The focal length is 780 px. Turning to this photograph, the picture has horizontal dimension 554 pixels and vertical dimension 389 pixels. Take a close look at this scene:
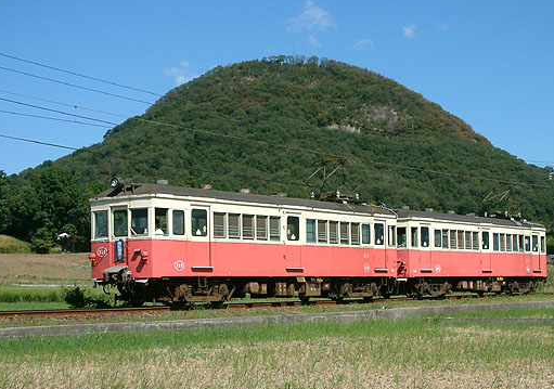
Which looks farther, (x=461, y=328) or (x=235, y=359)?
(x=461, y=328)

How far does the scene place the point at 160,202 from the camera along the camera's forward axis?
74.9 feet

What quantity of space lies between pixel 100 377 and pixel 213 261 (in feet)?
41.8

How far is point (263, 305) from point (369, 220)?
631 cm

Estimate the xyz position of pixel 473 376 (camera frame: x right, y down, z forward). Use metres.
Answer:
(3.08, 2.86, 12.14)

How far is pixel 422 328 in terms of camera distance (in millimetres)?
19629

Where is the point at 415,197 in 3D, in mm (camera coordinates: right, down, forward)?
(13590, 325, 76251)

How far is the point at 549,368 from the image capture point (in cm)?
1300

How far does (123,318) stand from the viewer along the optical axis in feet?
67.8

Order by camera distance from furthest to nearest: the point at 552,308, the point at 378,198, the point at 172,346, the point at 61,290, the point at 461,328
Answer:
the point at 378,198 → the point at 61,290 → the point at 552,308 → the point at 461,328 → the point at 172,346

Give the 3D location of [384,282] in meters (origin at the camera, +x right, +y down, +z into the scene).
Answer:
(4.44, 3.63, 32.13)

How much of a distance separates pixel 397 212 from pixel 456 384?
22665 mm

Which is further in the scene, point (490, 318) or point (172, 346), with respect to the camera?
point (490, 318)

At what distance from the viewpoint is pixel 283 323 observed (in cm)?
2047

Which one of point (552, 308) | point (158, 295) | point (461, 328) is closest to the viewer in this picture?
point (461, 328)

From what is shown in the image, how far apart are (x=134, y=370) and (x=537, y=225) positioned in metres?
34.1

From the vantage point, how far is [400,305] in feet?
93.3

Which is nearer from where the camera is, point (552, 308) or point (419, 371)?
point (419, 371)

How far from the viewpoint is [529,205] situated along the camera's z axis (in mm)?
75949

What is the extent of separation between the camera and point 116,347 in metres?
14.7

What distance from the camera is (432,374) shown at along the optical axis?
12356mm

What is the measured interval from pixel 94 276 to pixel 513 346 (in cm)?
1305

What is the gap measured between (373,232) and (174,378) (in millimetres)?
20332
